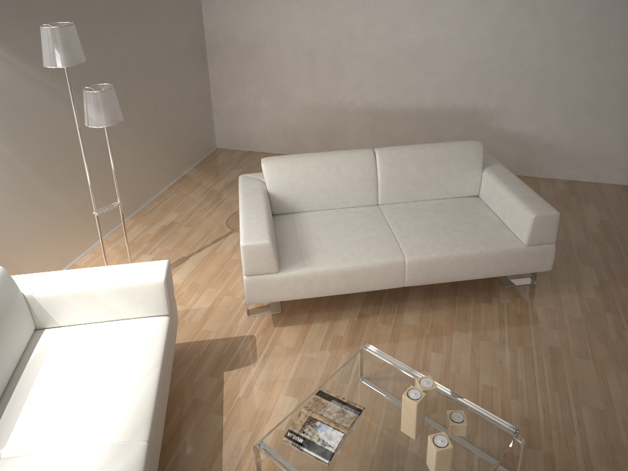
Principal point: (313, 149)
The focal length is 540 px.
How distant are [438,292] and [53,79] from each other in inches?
107

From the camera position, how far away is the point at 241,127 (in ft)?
17.8

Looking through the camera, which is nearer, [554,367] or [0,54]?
[554,367]

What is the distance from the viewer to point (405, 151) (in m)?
3.46

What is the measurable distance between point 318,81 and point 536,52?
74.2 inches

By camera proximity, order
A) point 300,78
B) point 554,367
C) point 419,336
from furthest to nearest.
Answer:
point 300,78, point 419,336, point 554,367

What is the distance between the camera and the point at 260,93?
5219 millimetres

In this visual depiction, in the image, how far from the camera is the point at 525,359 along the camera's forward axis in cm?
274

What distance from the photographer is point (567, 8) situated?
164 inches

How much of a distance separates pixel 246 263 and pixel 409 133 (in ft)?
8.39

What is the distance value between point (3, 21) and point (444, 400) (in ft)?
9.70

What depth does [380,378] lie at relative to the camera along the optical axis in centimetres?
232

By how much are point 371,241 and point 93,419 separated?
5.41ft

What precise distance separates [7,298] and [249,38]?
3.29 meters

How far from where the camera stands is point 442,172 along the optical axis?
11.5 ft

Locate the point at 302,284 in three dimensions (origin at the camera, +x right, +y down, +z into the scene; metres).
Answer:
(-0.06, 0.73, 2.90)

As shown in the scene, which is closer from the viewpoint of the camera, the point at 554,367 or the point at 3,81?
the point at 554,367

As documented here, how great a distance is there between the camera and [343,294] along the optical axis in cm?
297

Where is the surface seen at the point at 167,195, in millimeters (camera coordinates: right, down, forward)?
(-1256, 396, 4592)

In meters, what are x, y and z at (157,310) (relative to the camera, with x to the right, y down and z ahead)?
(-0.74, 0.76, 2.54)

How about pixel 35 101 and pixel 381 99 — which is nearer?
pixel 35 101

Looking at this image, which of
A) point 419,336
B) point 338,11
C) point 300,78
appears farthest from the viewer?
point 300,78

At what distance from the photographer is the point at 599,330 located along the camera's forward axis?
2.92 metres
